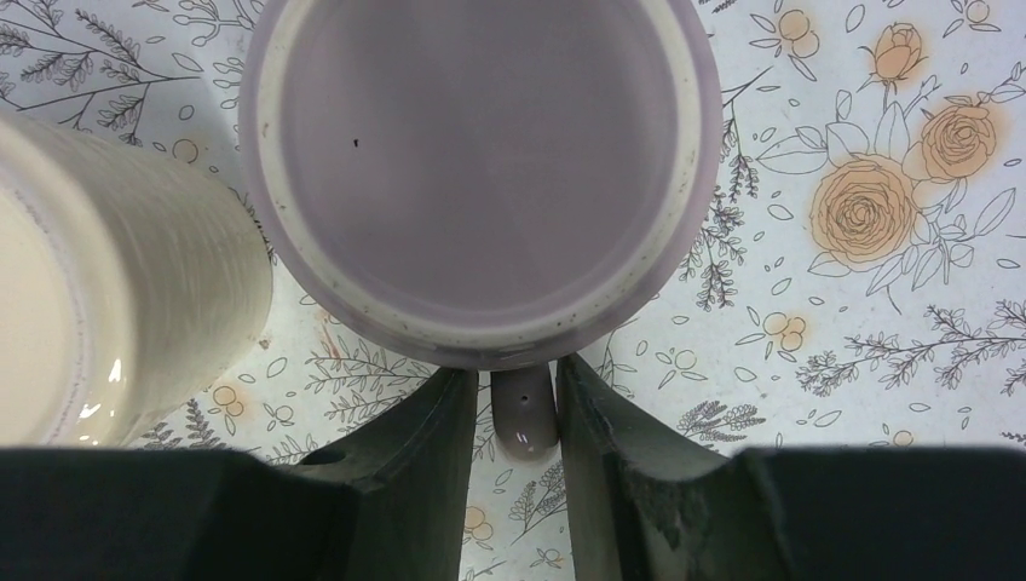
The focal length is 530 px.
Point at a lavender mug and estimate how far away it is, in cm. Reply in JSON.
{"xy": [484, 170], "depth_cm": 11.8}
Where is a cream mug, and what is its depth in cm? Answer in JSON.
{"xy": [109, 303], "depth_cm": 11.4}
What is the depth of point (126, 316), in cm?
11.6
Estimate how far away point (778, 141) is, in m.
0.188
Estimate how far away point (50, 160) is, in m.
0.112
